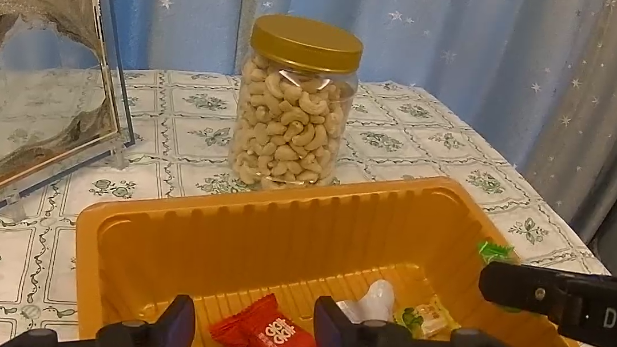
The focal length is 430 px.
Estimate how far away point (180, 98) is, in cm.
50.5
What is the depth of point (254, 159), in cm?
36.8
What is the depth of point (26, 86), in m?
0.287
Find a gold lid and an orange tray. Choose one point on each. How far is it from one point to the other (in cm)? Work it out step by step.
Gold lid: pixel (306, 44), depth: about 30.2 cm
Orange tray: pixel (303, 245), depth: about 28.0 cm
Offset across the image: about 14.6 cm
Depth offset = 30.2 - 28.0 = 2.2 cm
Total distance = sqrt(offset across the image^2 + depth offset^2) = sqrt(14.6^2 + 2.2^2) = 14.8 cm
